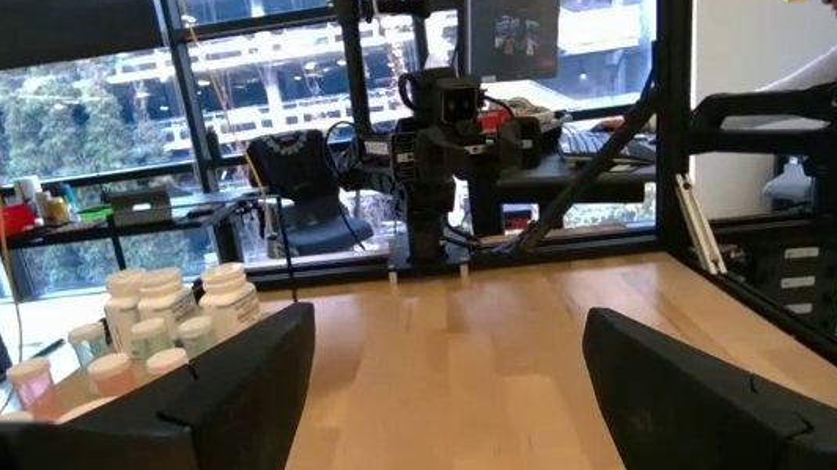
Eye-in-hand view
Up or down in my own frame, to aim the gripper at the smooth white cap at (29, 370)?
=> Move down.
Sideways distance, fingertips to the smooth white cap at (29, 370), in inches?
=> Estimate: 11.7 inches left.
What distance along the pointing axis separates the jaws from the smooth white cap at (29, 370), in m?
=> The smooth white cap at (29, 370): 0.228 metres.
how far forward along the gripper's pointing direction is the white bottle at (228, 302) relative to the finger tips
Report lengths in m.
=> 0.340 metres ahead.
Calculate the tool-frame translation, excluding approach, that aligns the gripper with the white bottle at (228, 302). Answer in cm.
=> Move the gripper 18.1 centimetres left and 16.4 centimetres down.
